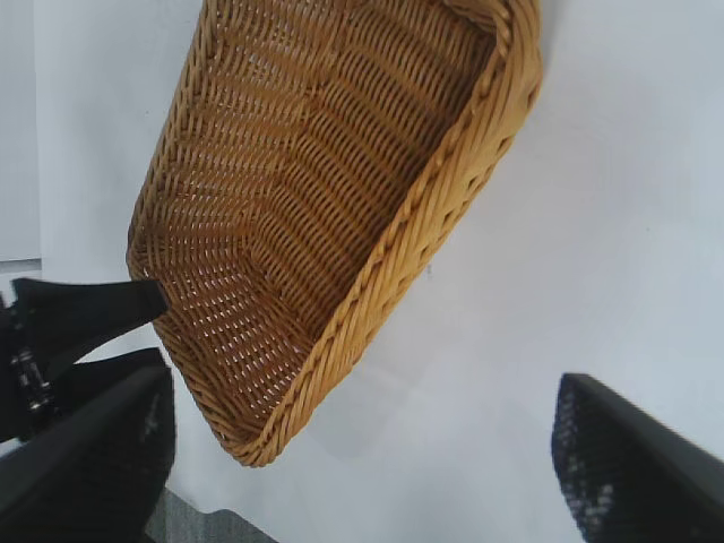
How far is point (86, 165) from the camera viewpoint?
0.578 metres

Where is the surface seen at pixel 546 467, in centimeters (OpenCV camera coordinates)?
(8.4, 10.1, 28.5)

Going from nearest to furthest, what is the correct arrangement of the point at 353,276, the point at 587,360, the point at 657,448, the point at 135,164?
the point at 657,448 < the point at 587,360 < the point at 353,276 < the point at 135,164

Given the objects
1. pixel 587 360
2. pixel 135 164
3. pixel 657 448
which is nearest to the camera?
pixel 657 448

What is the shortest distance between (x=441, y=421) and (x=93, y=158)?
441 millimetres

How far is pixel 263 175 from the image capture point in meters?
0.381

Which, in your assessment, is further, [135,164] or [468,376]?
[135,164]

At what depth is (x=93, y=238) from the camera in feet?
1.912

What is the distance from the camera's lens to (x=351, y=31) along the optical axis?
33.7 centimetres

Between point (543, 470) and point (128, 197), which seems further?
point (128, 197)

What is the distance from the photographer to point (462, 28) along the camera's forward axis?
0.292 metres

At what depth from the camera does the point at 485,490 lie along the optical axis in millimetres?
308

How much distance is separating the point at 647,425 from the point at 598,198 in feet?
0.585

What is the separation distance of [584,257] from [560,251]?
0.036ft

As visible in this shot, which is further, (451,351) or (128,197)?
(128,197)

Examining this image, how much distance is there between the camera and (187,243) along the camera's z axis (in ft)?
1.242

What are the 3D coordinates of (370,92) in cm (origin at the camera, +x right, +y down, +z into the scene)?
(-0.2, -9.7, 33.5)

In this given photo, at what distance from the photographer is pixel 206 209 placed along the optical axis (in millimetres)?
378

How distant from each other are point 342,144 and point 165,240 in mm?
128

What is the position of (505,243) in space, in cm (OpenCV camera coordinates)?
(6.5, -0.8, 28.8)

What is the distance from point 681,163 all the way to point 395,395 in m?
0.192

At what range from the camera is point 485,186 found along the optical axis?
29.2 cm

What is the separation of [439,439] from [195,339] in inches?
6.08
